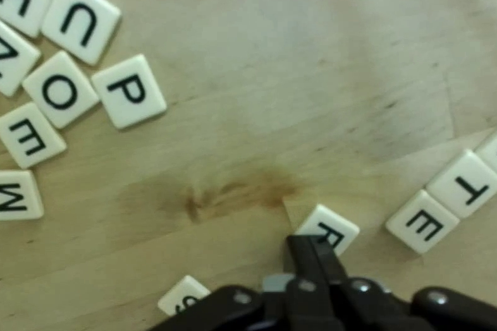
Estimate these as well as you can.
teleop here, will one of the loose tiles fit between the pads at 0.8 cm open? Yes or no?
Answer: No.
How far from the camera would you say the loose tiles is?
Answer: It's roughly 14.9 cm from the lens.
